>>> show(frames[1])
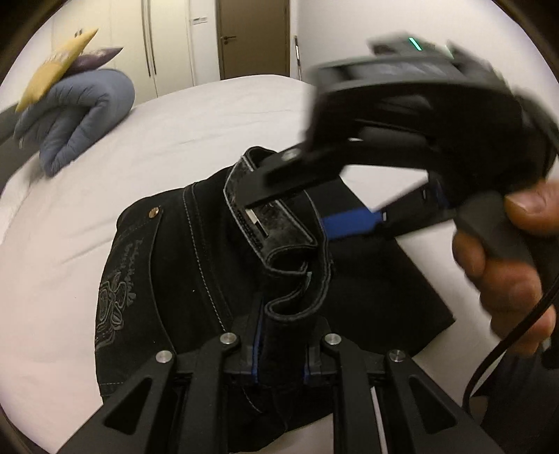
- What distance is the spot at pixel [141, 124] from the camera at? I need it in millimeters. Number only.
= 593
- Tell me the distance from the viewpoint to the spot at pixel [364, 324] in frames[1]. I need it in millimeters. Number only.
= 140
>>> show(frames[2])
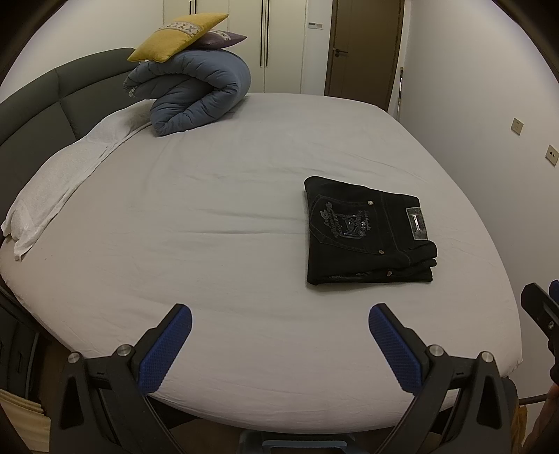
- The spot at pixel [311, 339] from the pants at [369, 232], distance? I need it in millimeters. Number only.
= 220
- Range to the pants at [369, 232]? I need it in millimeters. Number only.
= 371
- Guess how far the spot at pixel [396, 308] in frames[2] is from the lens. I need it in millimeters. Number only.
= 291
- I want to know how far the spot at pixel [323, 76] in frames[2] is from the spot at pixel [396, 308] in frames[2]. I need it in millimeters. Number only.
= 2923
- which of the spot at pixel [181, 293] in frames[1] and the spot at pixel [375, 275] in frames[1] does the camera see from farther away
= spot at pixel [375, 275] in frames[1]
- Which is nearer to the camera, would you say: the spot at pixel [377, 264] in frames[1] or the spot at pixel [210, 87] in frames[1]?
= spot at pixel [377, 264] in frames[1]
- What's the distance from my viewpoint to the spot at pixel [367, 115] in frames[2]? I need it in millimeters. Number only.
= 1017
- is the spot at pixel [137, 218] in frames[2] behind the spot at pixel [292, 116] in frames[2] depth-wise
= Nope.
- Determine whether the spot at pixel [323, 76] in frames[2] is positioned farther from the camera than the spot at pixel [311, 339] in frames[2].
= Yep.
